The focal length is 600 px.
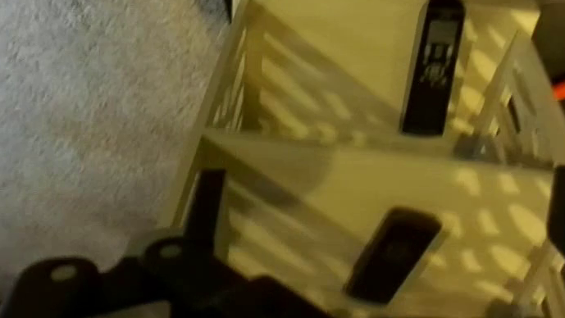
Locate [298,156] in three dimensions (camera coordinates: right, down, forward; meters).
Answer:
(0.016, -0.002, 0.596)

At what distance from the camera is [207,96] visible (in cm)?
64.7

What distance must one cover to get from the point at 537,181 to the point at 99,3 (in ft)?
3.82

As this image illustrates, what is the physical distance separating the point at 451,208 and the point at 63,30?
1197 millimetres

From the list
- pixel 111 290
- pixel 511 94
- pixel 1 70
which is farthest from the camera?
pixel 1 70

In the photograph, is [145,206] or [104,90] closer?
[104,90]

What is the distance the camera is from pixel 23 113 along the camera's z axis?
5.573 feet

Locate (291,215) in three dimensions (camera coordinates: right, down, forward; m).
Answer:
(0.010, 0.061, 0.656)

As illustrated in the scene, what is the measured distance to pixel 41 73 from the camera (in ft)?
5.23

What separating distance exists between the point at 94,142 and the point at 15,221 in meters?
0.53

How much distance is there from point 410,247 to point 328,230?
0.09m

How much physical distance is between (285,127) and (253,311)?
905 millimetres

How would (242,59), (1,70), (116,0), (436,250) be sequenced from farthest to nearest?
(1,70)
(116,0)
(242,59)
(436,250)

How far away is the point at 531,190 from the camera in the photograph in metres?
0.59

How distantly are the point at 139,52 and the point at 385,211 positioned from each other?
105.0 cm

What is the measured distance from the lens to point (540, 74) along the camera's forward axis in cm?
69.3

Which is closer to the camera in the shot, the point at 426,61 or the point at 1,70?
the point at 426,61

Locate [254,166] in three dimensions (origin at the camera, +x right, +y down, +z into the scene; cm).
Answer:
(-2.9, 0.8, 61.3)

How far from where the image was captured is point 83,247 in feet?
6.84

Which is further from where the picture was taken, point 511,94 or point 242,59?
point 242,59

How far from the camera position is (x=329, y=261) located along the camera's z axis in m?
0.70

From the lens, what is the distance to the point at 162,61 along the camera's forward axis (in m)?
1.52

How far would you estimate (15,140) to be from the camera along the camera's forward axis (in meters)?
1.78
